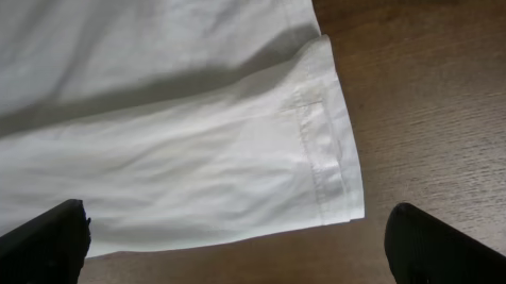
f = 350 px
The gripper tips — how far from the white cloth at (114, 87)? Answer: approximately 206mm
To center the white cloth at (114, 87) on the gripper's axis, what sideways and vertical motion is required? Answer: 98mm to the left; 38mm down
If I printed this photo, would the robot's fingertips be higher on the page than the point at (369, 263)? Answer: yes
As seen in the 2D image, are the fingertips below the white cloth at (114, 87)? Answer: yes
